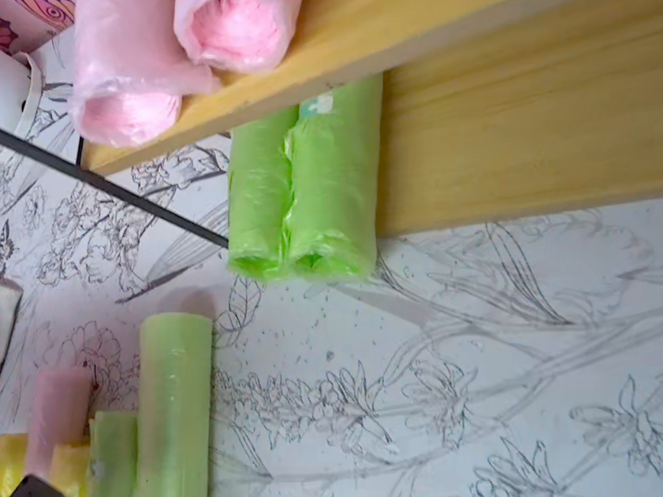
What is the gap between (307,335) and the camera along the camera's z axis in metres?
0.374

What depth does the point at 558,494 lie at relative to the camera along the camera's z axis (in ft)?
0.967

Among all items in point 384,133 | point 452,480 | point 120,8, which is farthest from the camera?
point 384,133

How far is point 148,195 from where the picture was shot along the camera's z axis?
0.491 m

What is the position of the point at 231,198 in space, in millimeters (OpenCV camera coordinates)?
(-68, -32, 354)

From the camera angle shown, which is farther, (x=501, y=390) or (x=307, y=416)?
(x=307, y=416)

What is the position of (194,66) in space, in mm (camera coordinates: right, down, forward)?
(-53, -66, 200)

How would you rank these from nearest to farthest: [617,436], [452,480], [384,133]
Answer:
[617,436] < [452,480] < [384,133]

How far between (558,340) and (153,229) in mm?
323

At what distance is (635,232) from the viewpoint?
31.0cm

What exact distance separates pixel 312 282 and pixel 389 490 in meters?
0.127

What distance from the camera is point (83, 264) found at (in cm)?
51.4

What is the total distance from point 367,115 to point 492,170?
74mm

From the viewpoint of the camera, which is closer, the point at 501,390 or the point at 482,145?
the point at 501,390

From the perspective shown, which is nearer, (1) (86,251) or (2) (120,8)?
(2) (120,8)

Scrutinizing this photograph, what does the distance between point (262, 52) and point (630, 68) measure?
0.206 metres

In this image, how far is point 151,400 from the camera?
14.37 inches

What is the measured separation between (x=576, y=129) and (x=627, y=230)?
0.172 ft

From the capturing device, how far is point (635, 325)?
300 millimetres

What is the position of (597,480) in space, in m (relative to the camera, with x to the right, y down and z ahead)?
(0.111, 0.097, 0.290)

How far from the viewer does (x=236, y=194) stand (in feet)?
1.148

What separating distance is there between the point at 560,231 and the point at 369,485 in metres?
0.165

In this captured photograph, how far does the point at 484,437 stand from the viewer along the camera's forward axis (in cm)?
31.4
